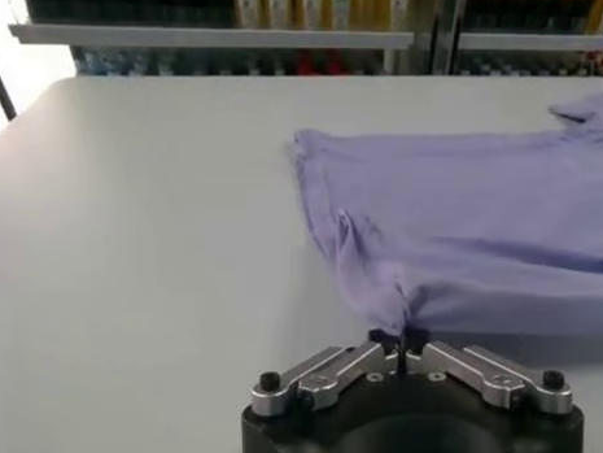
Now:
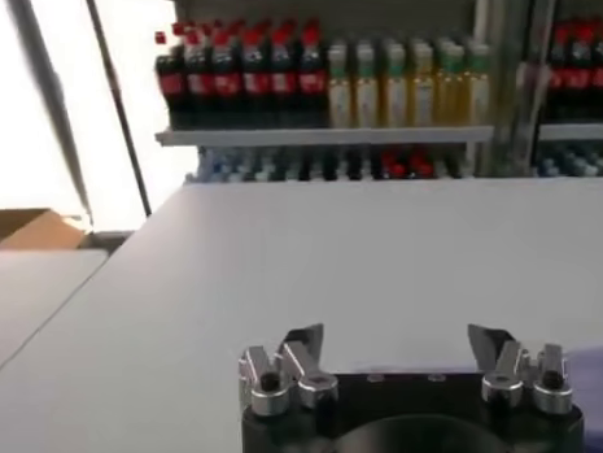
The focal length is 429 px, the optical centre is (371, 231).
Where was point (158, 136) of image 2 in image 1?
[15, 29]
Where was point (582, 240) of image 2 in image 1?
[512, 134]
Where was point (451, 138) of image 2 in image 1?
[370, 44]
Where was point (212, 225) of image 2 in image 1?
[110, 122]
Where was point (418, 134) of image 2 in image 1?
[335, 38]
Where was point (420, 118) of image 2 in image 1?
[338, 21]
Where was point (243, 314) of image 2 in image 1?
[166, 213]
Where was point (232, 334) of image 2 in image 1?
[156, 234]
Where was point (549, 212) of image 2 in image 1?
[479, 108]
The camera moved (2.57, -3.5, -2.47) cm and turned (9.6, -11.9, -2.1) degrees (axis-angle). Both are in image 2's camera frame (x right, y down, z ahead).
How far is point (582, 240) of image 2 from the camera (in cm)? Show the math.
Same point in image 1: (512, 134)
Lens distortion: small
Without the rotation = (512, 134) rotated by (-9.6, 11.9, 2.1) degrees = (617, 209)
Parallax in x = 617 − 582 = 35 px
Pixels from centre = 617 − 371 = 246 px
Depth = (focal length × move right − pixels from centre × move ahead) / parallax = (429 × 2.57 − 246 × (-2.47)) / 35 = (1102.53 − (-607.62)) / 35 = 1710.15 / 35 = 48.9 cm
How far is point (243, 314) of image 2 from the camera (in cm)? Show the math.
Same point in image 1: (166, 213)
Lens distortion: small
Without the rotation = (166, 213) rotated by (-9.6, 11.9, 2.1) degrees = (266, 279)
Parallax in y = 279 − 314 = -35 px
Pixels from centre = 279 − 231 = 48 px
Depth = (focal length × move down − pixels from centre × move ahead) / parallax = (429 × (-3.5) − 48 × (-2.47)) / (-35) = (-1501.5 − (-118.56)) / (-35) = -1382.94 / (-35) = 39.5 cm
